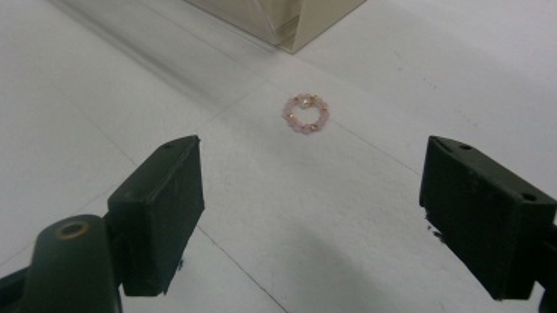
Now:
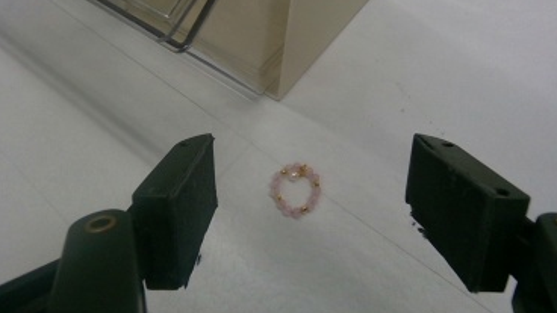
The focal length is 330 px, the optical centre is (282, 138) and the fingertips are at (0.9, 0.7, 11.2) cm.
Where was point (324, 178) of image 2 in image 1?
[331, 107]
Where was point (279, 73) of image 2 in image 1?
[294, 34]
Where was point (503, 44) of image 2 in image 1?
[485, 35]
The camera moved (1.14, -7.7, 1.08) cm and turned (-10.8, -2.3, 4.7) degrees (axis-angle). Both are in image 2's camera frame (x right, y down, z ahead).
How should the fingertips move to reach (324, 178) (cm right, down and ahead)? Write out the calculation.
In image 1: (331, 107)
Lens distortion: small
Corrected for the turn = (331, 107) rotated by (10.8, 2.3, -4.7) degrees = (341, 37)
Shift in y = 37 - 178 = -141 px
Pixels from centre = 37 - 138 = -101 px
Depth = (focal length · move down - pixels from centre · move ahead) / shift = (330 · (-7.7) - (-101) · 1.08) / (-141) = (-2541 - (-109.08)) / (-141) = -2431.92 / (-141) = 17.2 cm
Right of the camera = (x - centre x) · depth / focal length = (324 - 282) · 17.2 / 330 = 2.2 cm
Down from the camera = (y - centre y) · depth / focal length = (178 - 138) · 17.2 / 330 = 2.1 cm
Offset = (right, down, depth) - fingertips = (2.2, 2.1, 17.2) - (0.9, 0.7, 11.2) = (1.3, 1.4, 6.0) cm
Is that point where the fingertips would close? no
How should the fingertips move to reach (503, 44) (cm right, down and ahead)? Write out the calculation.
In image 1: (485, 35)
Lens distortion: small
Corrected for the turn = (485, 35) rotated by (10.8, 2.3, -4.7) degrees = (510, -62)
Shift in y = -62 - 44 = -106 px
Pixels from centre = -62 - 138 = -200 px
Depth = (focal length · move down - pixels from centre · move ahead) / shift = (330 · (-7.7) - (-200) · 1.08) / (-106) = (-2541 - (-216)) / (-106) = -2325 / (-106) = 21.9 cm
Right of the camera = (x - centre x) · depth / focal length = (503 - 282) · 21.9 / 330 = 14.7 cm
Down from the camera = (y - centre y) · depth / focal length = (44 - 138) · 21.9 / 330 = -6.2 cm
Offset = (right, down, depth) - fingertips = (14.7, -6.2, 21.9) - (0.9, 0.7, 11.2) = (13.8, -6.9, 10.7) cm
Is that point where the fingertips would close? no
